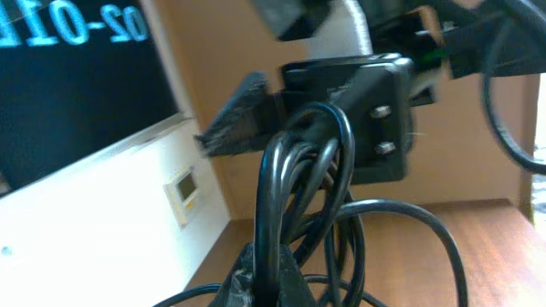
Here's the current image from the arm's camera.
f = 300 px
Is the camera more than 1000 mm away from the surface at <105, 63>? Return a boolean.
False

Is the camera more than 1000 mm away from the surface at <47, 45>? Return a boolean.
False

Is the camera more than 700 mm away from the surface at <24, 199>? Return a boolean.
False

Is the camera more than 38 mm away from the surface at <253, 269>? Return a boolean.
True

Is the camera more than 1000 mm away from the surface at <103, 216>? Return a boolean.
False

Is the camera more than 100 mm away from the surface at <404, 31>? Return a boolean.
True

